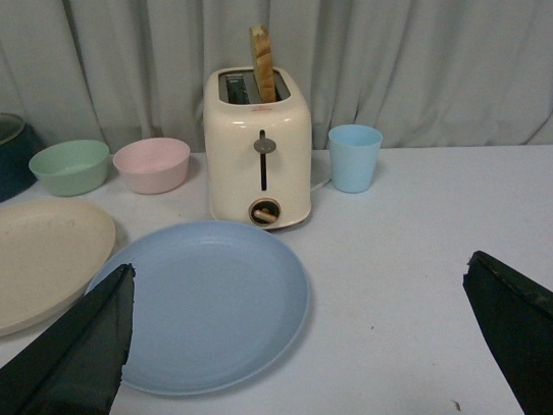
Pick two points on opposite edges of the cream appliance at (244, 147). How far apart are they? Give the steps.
Real size ~ 12.2 cm
Endpoints: (206, 147), (310, 147)
Size in the image = 310 - 206 = 104 px
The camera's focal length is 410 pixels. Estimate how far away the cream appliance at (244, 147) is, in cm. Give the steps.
Distance = focal length * real size / size in the image = 410 * 12.2 / 104 = 48.1 cm
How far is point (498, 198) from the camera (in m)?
0.58
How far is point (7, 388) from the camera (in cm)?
6.3
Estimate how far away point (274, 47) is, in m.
0.59
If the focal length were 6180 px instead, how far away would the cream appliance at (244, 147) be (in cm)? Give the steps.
Distance = focal length * real size / size in the image = 6180 * 12.2 / 104 = 725.0 cm
